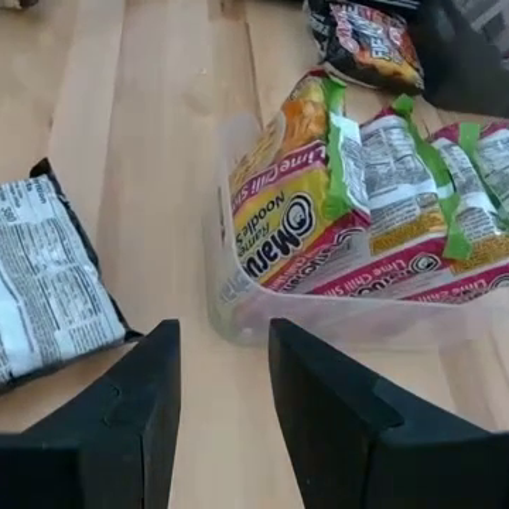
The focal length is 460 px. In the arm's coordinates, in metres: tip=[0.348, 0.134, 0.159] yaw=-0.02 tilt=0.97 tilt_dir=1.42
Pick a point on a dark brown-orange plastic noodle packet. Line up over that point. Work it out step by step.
Dark brown-orange plastic noodle packet: at (12, 310)
Where the gripper would land: (150, 467)
Offset right in the image ≈ -0.081 m
Offset up in the image ≈ 0.067 m
Image right, in the arm's axes = (cos(yaw), sin(yaw)) = (cos(-0.02), sin(-0.02)) = (1.000, -0.020)
Image up, in the arm's axes = (-sin(yaw), cos(yaw)) = (0.020, 1.000)
Move = offset right · image right + offset up · image up = -0.081 · (1.000, -0.020) + 0.067 · (0.020, 1.000) = (-0.080, 0.069) m
Target = tip + move = (0.348, 0.134) + (-0.080, 0.069) = (0.268, 0.203) m
Length of the move = √((-0.080)² + 0.069²) = 0.106 m
Lined up before moving (within 0.02 m)? 0.106 ≥ 0.02, so no
